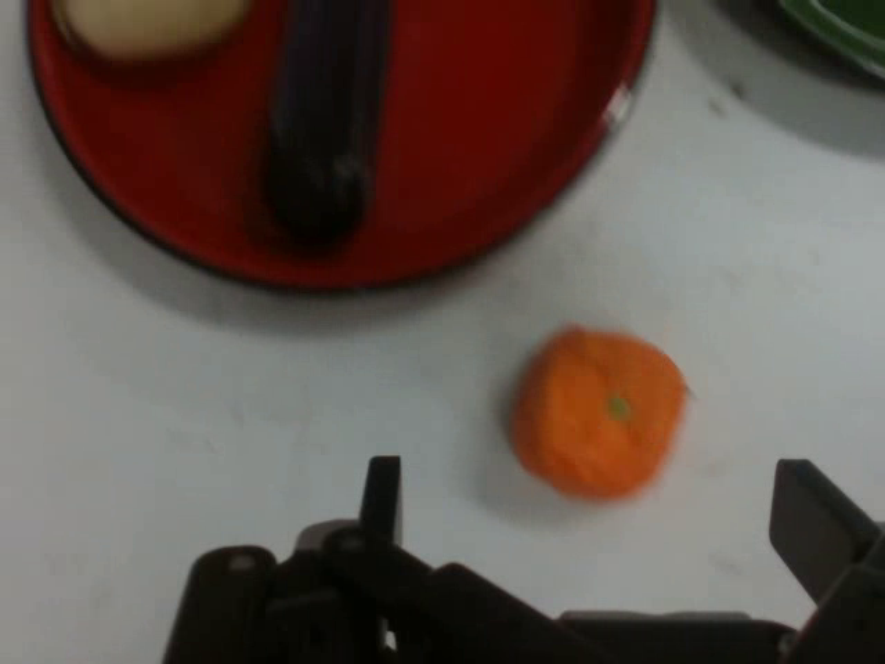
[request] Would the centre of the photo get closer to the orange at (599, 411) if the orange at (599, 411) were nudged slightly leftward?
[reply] yes
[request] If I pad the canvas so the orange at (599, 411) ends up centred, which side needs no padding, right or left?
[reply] left
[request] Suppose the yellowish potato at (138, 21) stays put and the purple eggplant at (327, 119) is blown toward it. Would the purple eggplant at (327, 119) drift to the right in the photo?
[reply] no
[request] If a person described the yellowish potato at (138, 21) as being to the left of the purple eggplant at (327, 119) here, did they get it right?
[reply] yes
